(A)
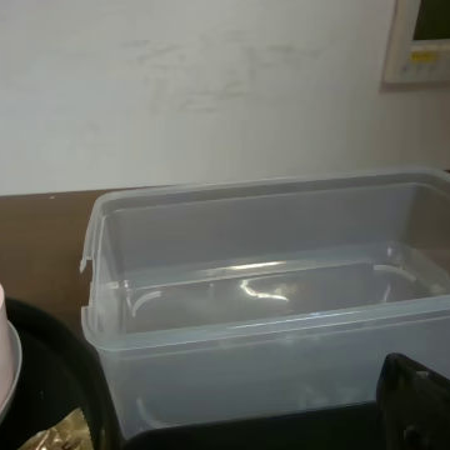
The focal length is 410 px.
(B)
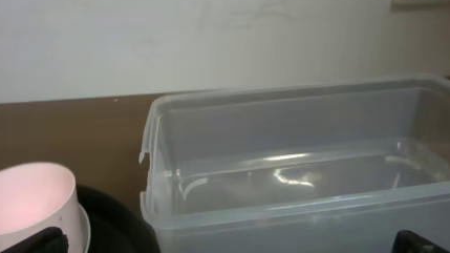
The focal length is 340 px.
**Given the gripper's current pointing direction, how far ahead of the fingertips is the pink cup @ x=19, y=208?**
Roughly 14.0 cm ahead of the tips.

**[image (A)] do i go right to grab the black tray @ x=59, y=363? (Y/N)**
N

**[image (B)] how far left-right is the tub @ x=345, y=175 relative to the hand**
Around 13.7 cm to the right.

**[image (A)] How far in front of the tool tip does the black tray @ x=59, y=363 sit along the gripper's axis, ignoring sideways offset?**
Looks like 16.9 cm.

